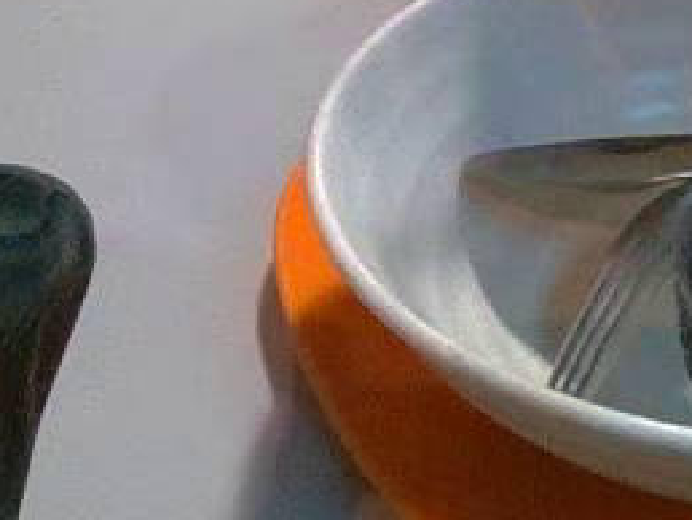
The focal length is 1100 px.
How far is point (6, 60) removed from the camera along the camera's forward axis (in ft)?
1.341

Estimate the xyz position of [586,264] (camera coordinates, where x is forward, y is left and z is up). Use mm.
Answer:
(238, -51, 0)

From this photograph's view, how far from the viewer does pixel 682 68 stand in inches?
10.11

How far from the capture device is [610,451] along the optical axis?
0.162m

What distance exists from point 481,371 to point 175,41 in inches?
10.48

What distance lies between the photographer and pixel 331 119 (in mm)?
219

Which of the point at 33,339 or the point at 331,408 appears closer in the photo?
the point at 33,339

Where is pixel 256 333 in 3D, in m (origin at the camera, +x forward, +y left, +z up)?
(0.274, 0.022, -0.018)

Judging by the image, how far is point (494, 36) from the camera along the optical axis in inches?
9.94

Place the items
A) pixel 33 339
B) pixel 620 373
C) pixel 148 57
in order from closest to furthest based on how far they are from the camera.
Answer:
1. pixel 33 339
2. pixel 620 373
3. pixel 148 57

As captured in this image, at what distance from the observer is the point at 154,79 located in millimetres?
382

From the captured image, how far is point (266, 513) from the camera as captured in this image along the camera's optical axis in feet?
0.773

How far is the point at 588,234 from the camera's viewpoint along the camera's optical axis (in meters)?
0.241

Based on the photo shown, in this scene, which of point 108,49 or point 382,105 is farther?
point 108,49

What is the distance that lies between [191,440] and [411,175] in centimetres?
7.8

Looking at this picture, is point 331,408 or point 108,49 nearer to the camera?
point 331,408

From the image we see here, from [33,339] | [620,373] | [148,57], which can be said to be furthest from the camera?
[148,57]

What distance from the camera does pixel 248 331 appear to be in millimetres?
274

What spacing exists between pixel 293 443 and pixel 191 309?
5.3 cm

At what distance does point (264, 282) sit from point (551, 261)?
81mm

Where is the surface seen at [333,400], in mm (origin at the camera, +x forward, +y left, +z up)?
(240, 3, -30)

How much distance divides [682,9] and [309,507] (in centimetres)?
14.1

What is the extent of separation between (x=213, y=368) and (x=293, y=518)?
4.8cm
